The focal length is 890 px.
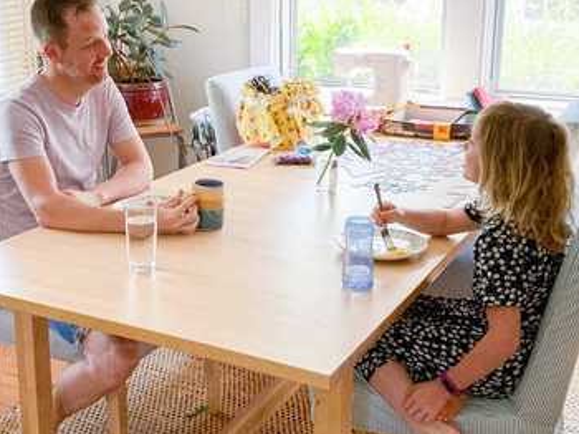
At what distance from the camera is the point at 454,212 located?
2043 mm

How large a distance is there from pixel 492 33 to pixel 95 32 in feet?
6.39

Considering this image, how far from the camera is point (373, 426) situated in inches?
74.1

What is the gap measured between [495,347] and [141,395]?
4.48 feet

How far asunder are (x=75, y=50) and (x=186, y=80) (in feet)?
6.41

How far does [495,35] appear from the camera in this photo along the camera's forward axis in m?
3.63

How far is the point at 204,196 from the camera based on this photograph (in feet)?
6.63

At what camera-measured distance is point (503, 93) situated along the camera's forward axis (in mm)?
3683

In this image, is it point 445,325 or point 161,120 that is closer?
point 445,325

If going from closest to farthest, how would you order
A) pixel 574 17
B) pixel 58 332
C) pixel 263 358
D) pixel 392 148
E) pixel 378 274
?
pixel 263 358 < pixel 378 274 < pixel 58 332 < pixel 392 148 < pixel 574 17

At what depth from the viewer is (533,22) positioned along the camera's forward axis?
3.58 meters

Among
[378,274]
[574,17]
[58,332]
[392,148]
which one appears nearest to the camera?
[378,274]

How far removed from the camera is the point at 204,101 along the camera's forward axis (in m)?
4.14

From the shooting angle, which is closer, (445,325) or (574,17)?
(445,325)

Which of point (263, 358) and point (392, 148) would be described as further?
point (392, 148)

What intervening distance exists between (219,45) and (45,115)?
190 centimetres

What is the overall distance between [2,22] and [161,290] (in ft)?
7.56

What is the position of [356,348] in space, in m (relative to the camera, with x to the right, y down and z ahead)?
(0.11, 0.21, 1.47)

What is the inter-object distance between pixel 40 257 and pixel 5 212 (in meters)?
0.43

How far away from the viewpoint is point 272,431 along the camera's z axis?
2.56 metres

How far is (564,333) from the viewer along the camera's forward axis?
172 cm

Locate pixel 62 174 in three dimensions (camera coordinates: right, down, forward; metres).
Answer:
(-0.59, -0.11, 2.29)

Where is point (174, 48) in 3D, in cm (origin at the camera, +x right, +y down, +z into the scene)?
(-54, -78, 410)
